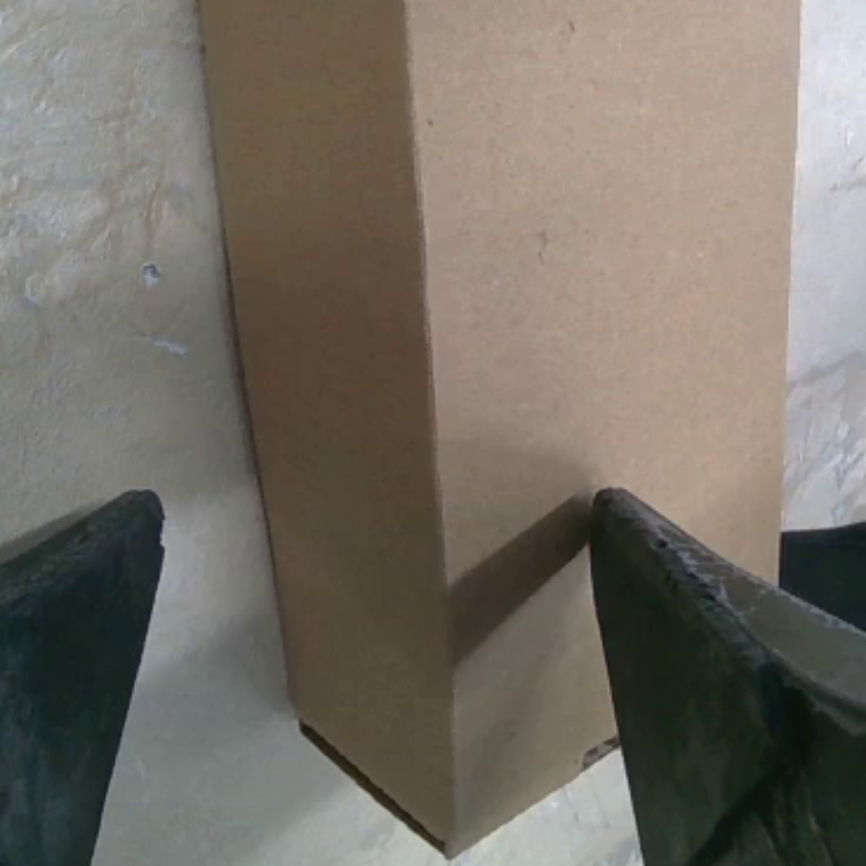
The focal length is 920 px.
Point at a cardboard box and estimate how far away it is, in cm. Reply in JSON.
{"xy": [500, 10], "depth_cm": 12.2}
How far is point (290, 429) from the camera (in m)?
0.158
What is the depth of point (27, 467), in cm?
14.8
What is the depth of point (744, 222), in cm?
16.5
